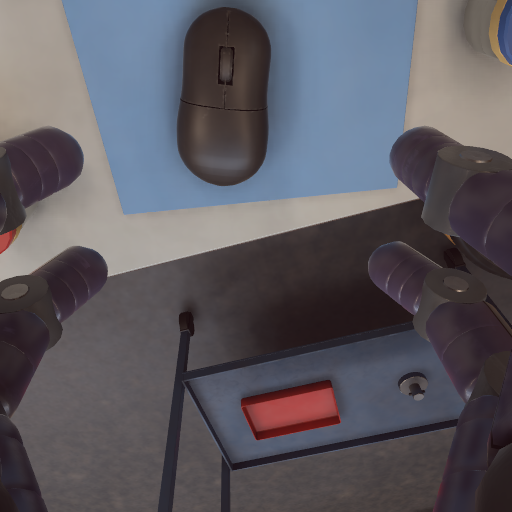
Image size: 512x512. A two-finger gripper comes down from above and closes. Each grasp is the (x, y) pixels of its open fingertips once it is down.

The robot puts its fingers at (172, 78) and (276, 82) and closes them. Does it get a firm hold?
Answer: Yes

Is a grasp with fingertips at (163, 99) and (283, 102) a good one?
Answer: Yes

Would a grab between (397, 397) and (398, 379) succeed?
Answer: No

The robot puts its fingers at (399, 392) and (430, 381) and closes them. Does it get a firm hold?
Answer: Yes

